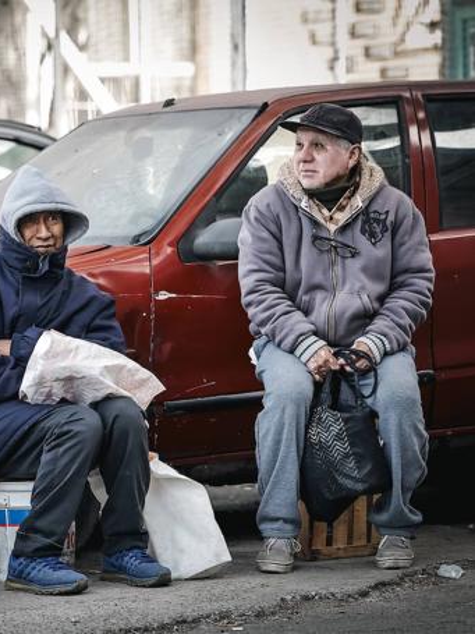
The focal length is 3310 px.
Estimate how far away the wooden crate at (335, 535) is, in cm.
1231.4
